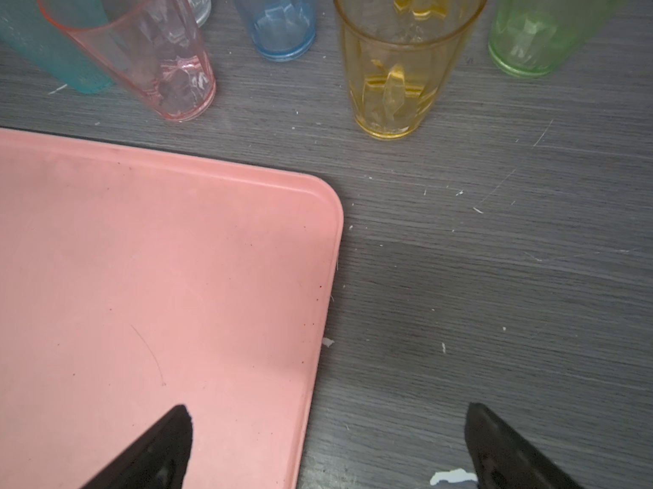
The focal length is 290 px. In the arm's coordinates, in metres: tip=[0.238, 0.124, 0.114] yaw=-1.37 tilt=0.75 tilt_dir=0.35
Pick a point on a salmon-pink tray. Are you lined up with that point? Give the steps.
Salmon-pink tray: pixel (115, 284)
Spot straight below the gripper: (348, 376)
Error right in the image ~ -0.178 m
Error up in the image ~ 0.062 m
Image right, in the arm's axes = (cos(yaw), sin(yaw)) = (cos(-1.37), sin(-1.37)) = (0.199, -0.980)
Image up, in the arm's axes = (-sin(yaw), cos(yaw)) = (0.980, 0.199)
Move = error right * image right + error up * image up = -0.178 * (0.199, -0.980) + 0.062 * (0.980, 0.199) = (0.025, 0.187) m
Goal = tip + move = (0.238, 0.124) + (0.025, 0.187) = (0.263, 0.311) m
Distance to move = sqrt(0.025**2 + 0.187**2) = 0.189 m
Lined up (within 0.02 m)? 0.189 >= 0.02, so no
